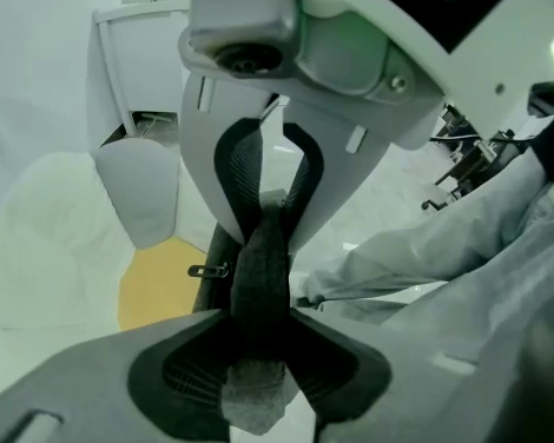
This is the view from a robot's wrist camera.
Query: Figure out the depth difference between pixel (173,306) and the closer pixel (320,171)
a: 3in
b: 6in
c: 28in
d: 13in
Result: d
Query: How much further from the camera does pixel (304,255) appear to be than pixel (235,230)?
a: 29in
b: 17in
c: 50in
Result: a
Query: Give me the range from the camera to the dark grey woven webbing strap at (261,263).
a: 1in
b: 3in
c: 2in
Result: b
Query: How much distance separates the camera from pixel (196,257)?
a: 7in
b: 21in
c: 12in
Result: b
